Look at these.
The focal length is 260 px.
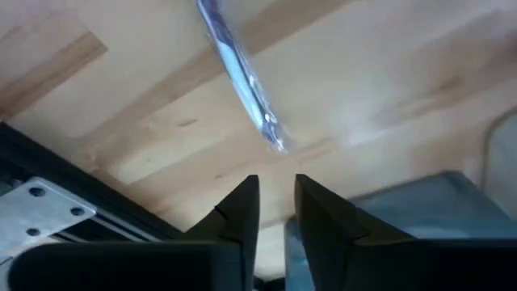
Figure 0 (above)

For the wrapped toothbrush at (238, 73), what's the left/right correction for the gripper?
left 2.1 centimetres

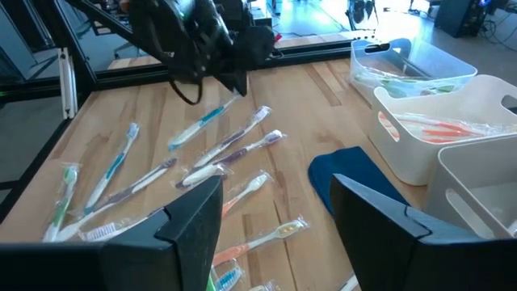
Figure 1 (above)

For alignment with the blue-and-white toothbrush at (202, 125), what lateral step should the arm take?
left 11.3 centimetres

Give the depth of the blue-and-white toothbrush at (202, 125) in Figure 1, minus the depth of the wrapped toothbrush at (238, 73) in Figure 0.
33.8 centimetres

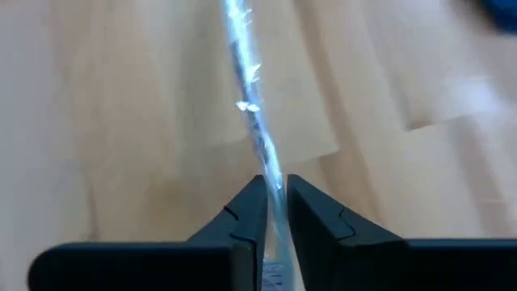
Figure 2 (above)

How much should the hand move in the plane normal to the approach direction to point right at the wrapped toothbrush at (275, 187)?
left 0.2 centimetres; down 0.6 centimetres

